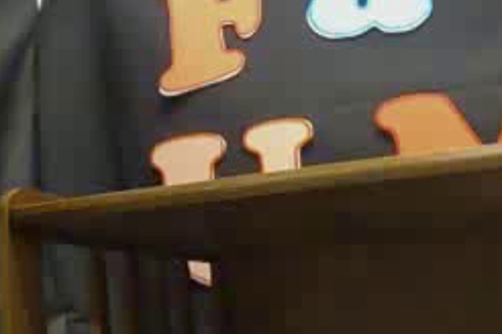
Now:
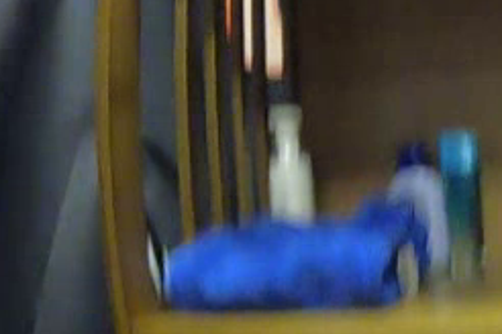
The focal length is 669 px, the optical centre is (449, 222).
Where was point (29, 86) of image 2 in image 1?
out of view
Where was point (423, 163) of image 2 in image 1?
out of view
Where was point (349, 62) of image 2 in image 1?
out of view
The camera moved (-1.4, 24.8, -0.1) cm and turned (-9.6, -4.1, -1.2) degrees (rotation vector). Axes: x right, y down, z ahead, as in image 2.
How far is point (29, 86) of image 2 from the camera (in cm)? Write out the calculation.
Match in image 1: out of view, so can't triangulate
Depth ≈ 108.9 cm
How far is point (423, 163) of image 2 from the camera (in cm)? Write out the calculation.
Match in image 1: out of view, so can't triangulate
Depth ≈ 70.2 cm
